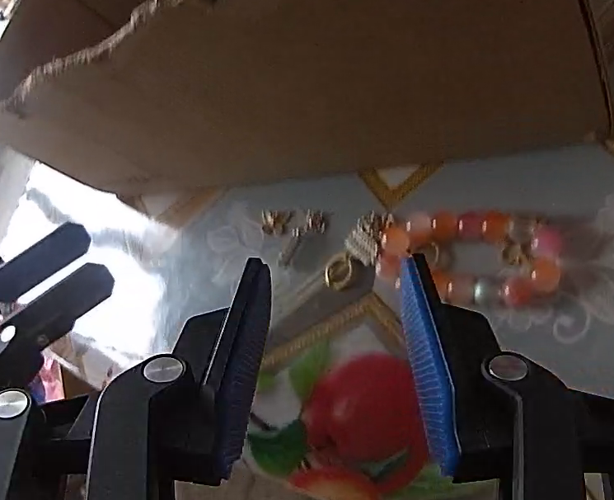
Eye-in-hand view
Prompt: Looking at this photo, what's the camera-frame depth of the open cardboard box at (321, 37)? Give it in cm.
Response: About 12.3 cm

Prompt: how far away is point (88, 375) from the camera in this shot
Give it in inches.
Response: About 11.4 in

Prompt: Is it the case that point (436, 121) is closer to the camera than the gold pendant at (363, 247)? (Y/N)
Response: Y

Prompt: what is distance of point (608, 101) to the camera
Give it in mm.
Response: About 129 mm

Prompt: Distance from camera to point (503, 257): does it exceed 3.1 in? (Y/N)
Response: Y

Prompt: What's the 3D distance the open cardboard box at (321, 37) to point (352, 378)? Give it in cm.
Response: About 12.0 cm

